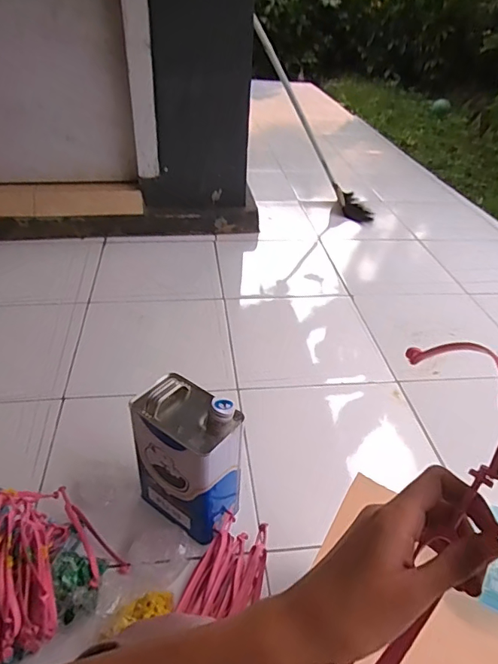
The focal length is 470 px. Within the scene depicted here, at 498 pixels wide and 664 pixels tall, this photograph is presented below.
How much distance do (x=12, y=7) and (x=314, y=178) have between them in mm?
1368

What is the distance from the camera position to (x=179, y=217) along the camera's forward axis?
64.95 inches

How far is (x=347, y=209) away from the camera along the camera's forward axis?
1.895 meters

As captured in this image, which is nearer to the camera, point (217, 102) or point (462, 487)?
point (462, 487)

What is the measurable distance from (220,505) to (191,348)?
45.0 centimetres

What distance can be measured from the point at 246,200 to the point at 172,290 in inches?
20.17

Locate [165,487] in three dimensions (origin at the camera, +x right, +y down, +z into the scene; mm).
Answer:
(-135, 251, 758)

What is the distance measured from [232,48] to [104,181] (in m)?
0.583

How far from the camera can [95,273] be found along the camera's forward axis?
142.8 cm

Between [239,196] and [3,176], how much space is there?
0.770 meters

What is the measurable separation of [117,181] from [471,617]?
1.545 m

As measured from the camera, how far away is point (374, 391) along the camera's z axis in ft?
3.618

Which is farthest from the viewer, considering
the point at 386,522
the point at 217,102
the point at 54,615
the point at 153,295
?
the point at 217,102

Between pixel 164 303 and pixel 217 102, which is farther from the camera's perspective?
pixel 217 102

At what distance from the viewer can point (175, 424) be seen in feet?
2.405

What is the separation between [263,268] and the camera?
1905 mm

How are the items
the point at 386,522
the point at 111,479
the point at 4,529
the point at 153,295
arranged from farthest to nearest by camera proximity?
the point at 153,295
the point at 111,479
the point at 4,529
the point at 386,522

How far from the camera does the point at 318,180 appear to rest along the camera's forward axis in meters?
2.263

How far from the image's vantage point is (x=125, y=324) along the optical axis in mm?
1239

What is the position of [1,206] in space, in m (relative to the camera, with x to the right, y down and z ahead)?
(-0.796, -0.402, 1.509)

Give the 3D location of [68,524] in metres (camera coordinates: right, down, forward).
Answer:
(-0.298, 0.317, 0.774)

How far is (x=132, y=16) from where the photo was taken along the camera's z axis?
1.305 metres

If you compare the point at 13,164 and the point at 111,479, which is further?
the point at 13,164
